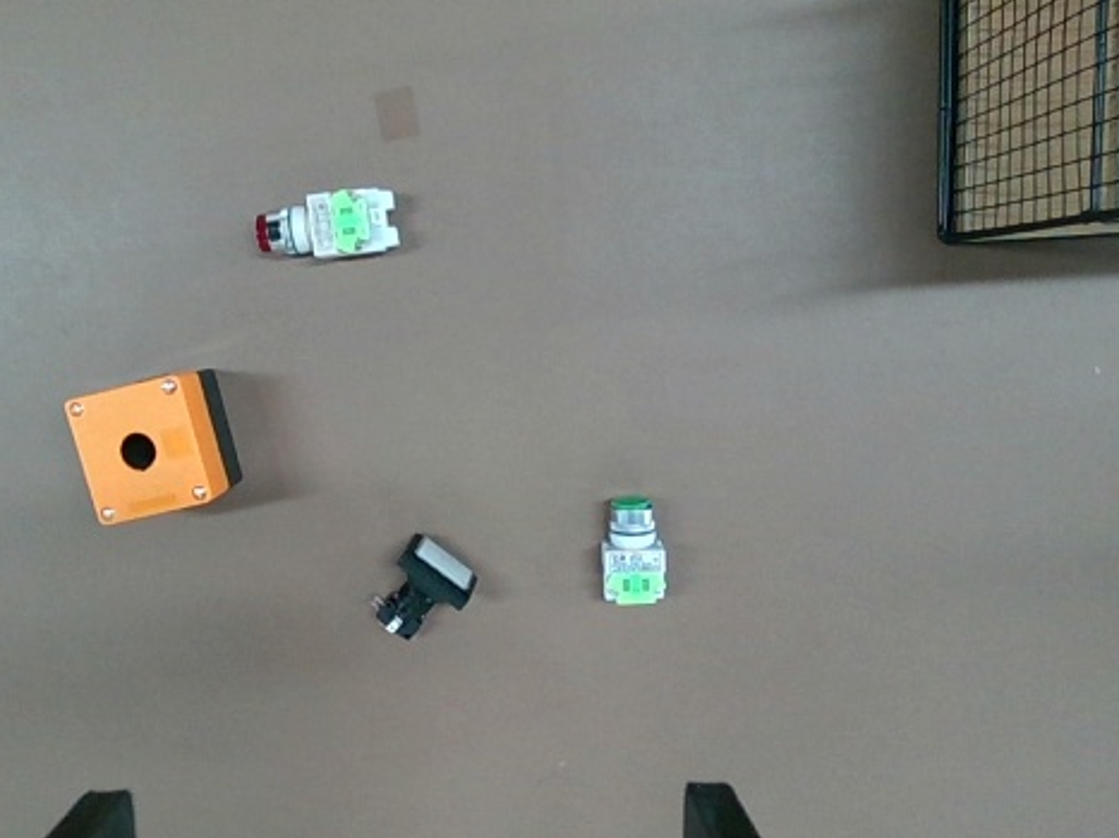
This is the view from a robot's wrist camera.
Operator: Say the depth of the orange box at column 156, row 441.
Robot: 53.3 cm
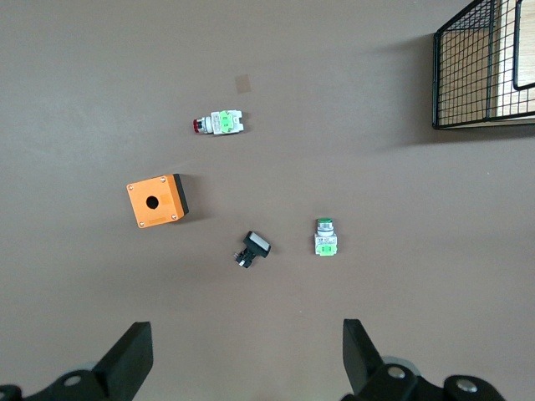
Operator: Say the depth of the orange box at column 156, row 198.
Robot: 53.8 cm
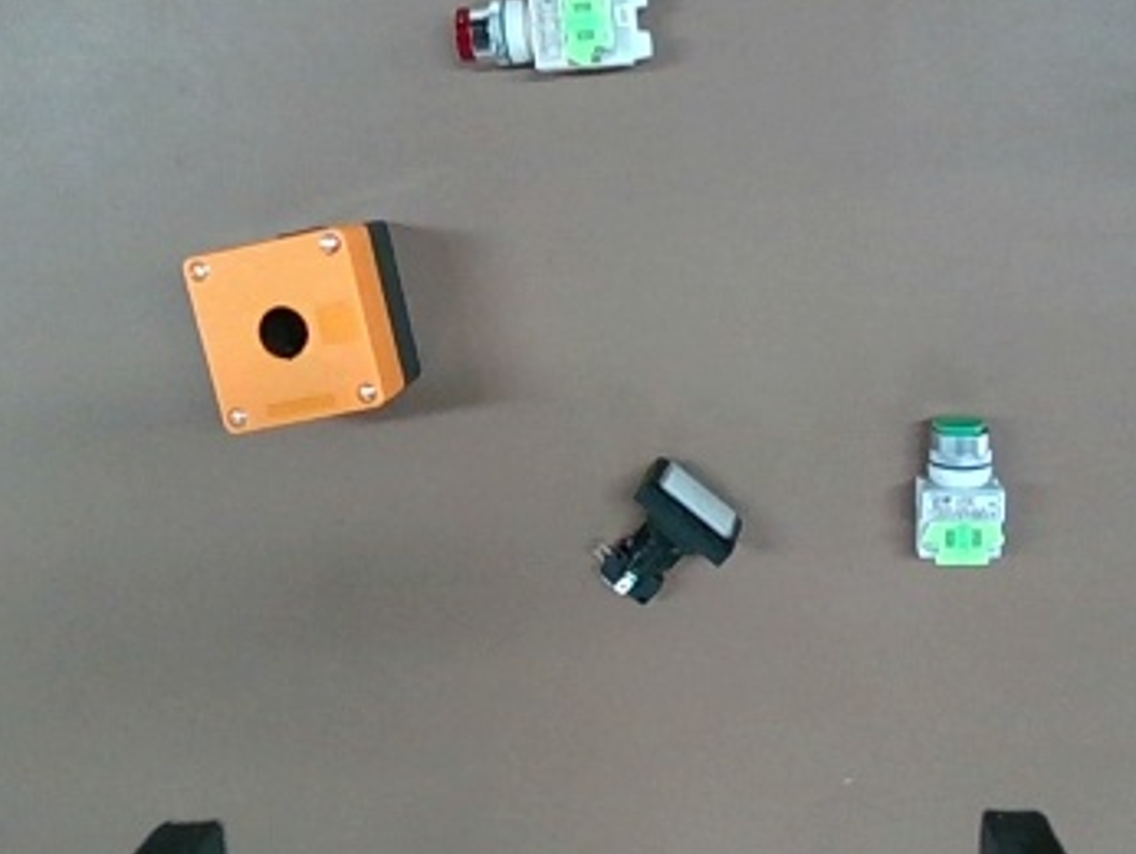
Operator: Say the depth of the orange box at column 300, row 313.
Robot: 52.7 cm
